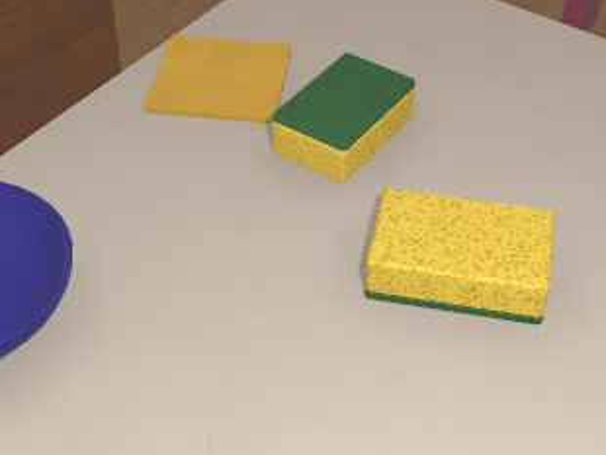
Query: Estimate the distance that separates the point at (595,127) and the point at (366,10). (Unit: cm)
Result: Roughly 23.5 centimeters
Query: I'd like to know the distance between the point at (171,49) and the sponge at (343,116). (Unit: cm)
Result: Roughly 19.2 centimeters
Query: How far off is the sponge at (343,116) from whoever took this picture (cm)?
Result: Roughly 81.4 centimeters
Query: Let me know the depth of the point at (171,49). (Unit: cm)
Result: Roughly 93.0 centimeters
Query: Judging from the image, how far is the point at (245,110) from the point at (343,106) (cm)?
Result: Roughly 8.8 centimeters
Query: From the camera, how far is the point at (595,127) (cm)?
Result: Roughly 86.5 centimeters
